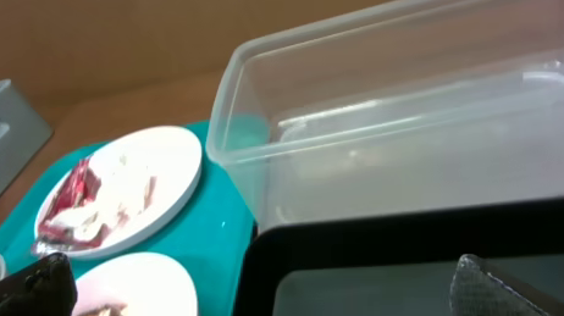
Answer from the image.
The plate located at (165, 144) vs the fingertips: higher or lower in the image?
higher

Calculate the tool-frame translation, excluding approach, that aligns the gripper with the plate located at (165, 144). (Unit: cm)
left 11.7; down 14.1

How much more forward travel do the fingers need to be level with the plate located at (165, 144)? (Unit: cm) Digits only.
35.1

